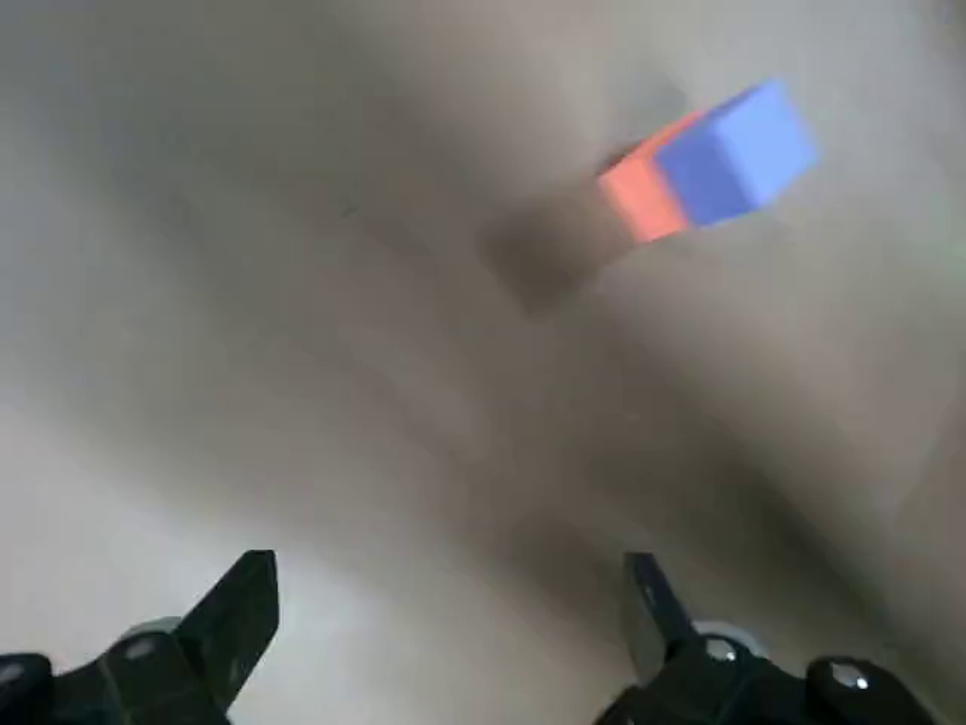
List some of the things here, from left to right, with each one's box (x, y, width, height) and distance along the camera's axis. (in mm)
orange cube: [598, 112, 104, 131]; 430 mm
blue cube: [655, 80, 163, 147]; 348 mm

